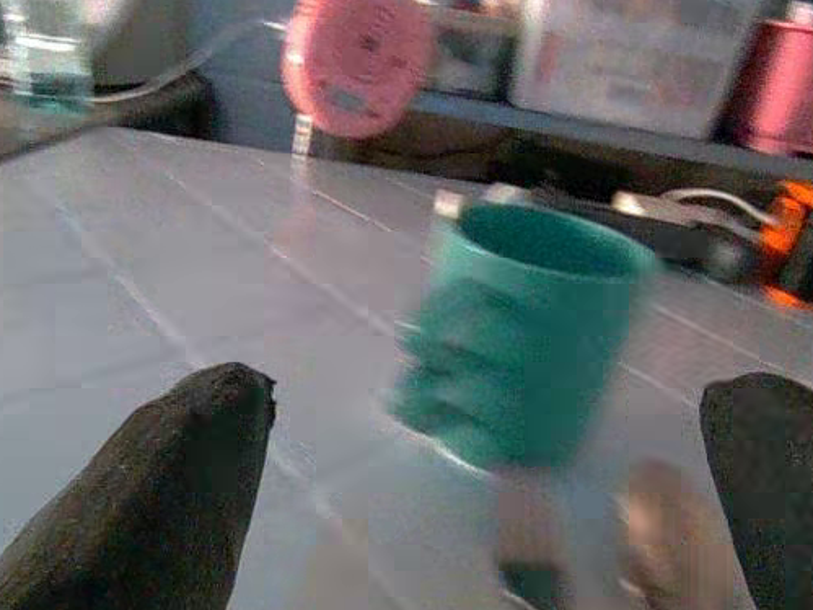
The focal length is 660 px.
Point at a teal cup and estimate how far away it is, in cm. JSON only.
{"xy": [512, 341], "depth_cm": 22.4}
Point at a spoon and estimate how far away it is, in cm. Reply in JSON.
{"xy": [678, 566], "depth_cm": 21.6}
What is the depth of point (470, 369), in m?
0.23
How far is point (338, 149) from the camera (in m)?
0.71
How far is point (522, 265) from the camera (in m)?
0.21
